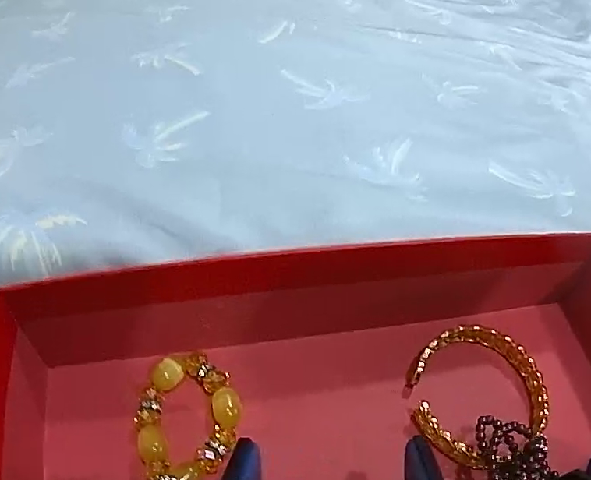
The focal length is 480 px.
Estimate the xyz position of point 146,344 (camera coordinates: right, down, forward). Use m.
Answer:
(-0.055, 0.036, 0.166)

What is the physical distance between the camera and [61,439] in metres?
0.148

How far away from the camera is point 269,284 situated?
0.159 m

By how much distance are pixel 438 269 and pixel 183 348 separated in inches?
3.90

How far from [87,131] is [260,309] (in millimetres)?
132

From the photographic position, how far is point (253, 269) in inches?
6.05

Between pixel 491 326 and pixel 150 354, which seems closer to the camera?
pixel 150 354

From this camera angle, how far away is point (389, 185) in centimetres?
20.7

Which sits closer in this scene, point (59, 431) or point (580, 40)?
point (59, 431)

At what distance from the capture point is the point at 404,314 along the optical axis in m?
0.184

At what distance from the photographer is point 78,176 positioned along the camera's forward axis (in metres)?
0.194

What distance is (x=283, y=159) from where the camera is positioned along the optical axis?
21.3cm

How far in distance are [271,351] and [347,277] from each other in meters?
0.041

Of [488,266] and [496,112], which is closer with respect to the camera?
[488,266]

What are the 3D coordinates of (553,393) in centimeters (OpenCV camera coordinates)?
(10.9, 6.1, 17.4)

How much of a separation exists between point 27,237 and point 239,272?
8.9 cm

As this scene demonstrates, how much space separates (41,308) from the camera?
147 millimetres
